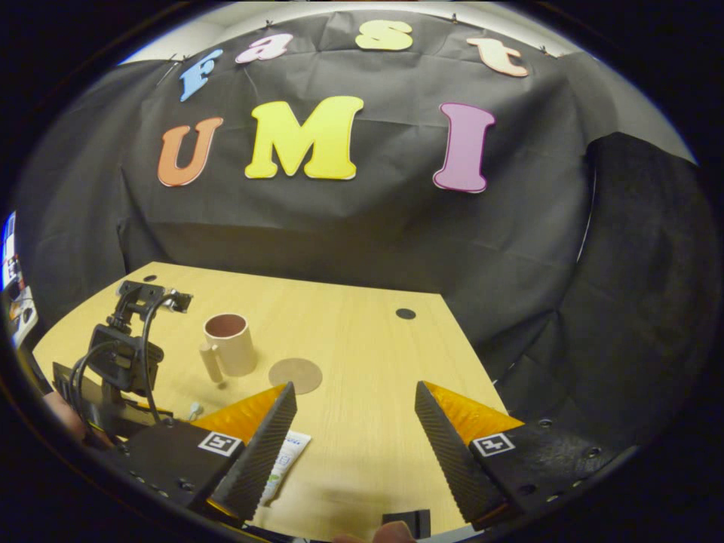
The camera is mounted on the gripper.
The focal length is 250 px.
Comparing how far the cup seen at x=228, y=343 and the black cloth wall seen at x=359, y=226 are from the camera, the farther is the black cloth wall.
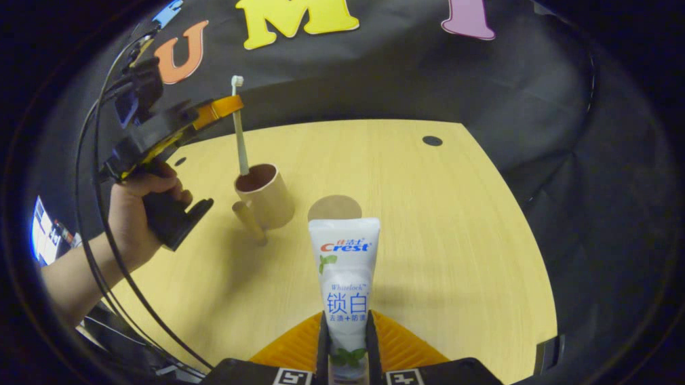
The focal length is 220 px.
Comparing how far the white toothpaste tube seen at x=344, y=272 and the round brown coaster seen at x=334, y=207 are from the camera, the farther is the round brown coaster.
